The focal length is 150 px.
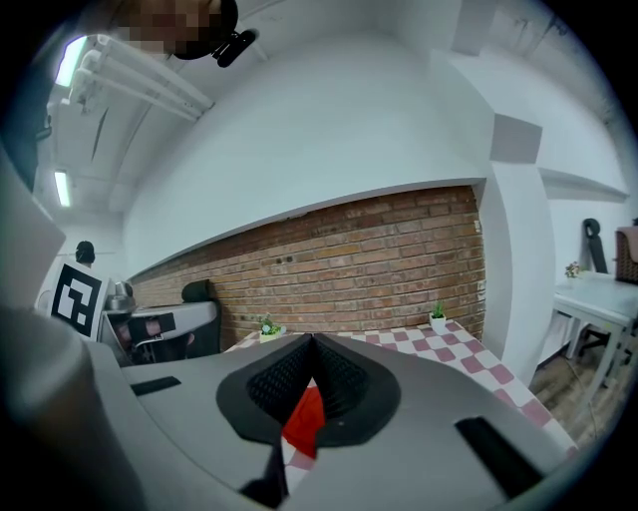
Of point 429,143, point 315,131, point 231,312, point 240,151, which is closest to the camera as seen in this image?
point 429,143

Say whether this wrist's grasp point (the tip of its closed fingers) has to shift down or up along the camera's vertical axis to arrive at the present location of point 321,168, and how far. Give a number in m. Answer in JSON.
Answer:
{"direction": "up", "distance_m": 0.482}

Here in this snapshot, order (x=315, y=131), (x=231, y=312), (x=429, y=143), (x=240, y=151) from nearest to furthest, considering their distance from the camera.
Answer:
1. (x=429, y=143)
2. (x=315, y=131)
3. (x=240, y=151)
4. (x=231, y=312)

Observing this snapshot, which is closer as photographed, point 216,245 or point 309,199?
point 309,199

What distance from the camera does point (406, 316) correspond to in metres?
0.679

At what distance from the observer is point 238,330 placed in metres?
1.017

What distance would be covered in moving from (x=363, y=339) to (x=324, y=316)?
0.243 m

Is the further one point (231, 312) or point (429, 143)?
point (231, 312)

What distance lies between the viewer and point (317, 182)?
2.079 feet

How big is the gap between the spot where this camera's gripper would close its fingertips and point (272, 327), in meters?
0.698

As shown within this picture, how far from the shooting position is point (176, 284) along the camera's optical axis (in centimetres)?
128.2

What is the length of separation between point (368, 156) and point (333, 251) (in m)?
0.480

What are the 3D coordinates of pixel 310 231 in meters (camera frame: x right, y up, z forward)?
(-0.024, 0.167, 0.804)

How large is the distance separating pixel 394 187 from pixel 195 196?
127.9cm

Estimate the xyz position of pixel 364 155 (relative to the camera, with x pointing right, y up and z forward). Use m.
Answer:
(0.218, 0.469, 0.564)

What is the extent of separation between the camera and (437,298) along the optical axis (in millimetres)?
628

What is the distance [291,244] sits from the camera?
0.842 m

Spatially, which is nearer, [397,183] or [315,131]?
[397,183]

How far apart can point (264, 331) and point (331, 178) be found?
800 millimetres

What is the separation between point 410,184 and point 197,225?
1.286 m

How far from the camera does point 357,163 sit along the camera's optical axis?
1.892 ft

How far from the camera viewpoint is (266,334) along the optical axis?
71.3cm

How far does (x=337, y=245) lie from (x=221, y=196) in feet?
2.528

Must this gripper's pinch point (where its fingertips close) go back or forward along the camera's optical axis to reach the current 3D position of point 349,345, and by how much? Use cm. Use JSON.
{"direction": "back", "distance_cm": 1.9}

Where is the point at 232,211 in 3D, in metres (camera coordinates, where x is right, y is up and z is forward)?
(-0.477, 0.295, 0.788)

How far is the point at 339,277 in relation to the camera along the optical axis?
77.4 cm

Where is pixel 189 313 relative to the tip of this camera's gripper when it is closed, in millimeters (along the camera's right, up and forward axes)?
(-127, -3, 23)
